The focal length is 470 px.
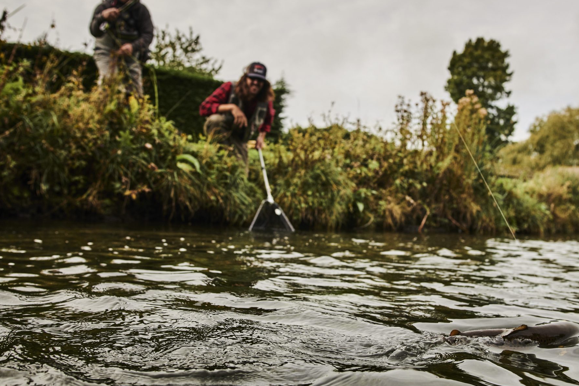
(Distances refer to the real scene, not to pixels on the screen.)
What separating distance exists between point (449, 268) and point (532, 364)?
2.46 m

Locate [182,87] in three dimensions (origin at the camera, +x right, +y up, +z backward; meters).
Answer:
(-2.51, 2.52, -11.30)

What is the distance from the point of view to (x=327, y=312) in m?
2.26

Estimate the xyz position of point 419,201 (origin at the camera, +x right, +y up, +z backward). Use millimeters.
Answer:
(2428, -158, -8606)

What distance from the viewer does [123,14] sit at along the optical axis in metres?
7.45

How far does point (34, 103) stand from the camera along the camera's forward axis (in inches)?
234

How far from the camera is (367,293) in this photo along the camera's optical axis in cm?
281

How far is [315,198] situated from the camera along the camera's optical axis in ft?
25.1

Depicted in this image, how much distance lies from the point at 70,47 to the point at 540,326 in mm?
7816

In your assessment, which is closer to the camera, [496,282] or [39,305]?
[39,305]

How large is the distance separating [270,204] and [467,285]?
3779 mm

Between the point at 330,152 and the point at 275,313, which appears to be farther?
the point at 330,152

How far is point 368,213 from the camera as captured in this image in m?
8.17

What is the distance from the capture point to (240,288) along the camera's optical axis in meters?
2.72

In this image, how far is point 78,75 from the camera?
8.79 meters

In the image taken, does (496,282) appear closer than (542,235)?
Yes

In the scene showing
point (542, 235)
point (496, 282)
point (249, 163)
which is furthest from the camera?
point (542, 235)

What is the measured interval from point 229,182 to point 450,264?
3.73 m

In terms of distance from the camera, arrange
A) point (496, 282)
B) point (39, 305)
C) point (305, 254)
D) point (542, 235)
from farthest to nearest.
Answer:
point (542, 235) > point (305, 254) > point (496, 282) > point (39, 305)

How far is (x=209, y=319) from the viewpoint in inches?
78.3

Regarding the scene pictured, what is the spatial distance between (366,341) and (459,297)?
1232 mm

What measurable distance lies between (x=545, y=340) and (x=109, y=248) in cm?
324

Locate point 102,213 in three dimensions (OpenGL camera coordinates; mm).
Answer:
(-2365, -243, -6326)
